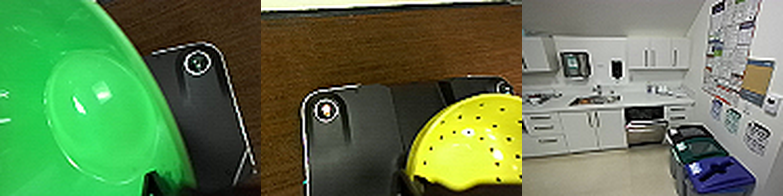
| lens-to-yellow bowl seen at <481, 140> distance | 17 centimetres |
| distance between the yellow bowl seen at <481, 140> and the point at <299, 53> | 68 centimetres |
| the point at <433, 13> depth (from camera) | 97 centimetres |
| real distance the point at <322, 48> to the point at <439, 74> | 46 centimetres |
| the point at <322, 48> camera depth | 70 centimetres |
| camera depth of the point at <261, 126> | 52 centimetres |
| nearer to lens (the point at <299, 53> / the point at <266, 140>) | the point at <266, 140> |
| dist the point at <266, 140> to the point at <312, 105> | 20 centimetres |
